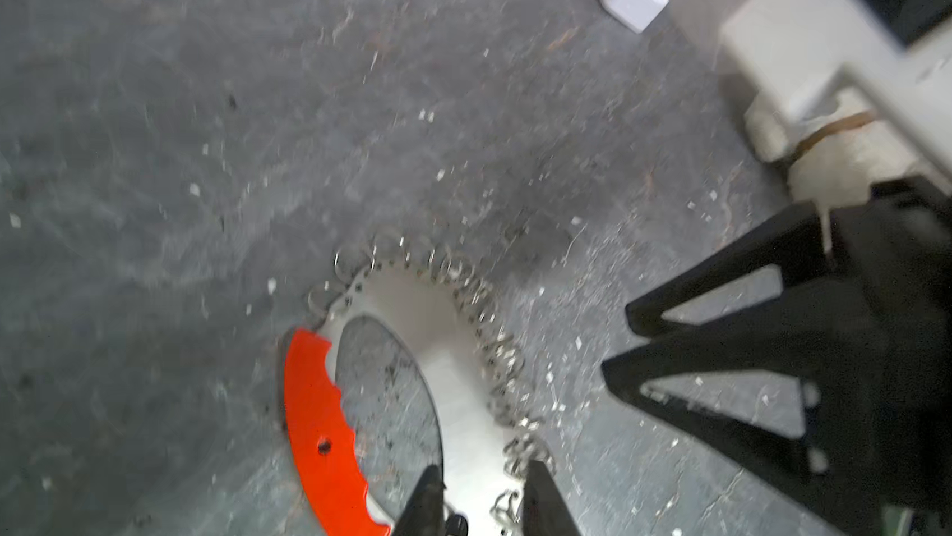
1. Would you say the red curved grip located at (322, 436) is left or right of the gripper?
left
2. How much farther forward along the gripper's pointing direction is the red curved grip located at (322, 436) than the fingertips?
0.079 m
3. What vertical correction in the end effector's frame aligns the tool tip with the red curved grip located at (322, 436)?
down 0.073 m
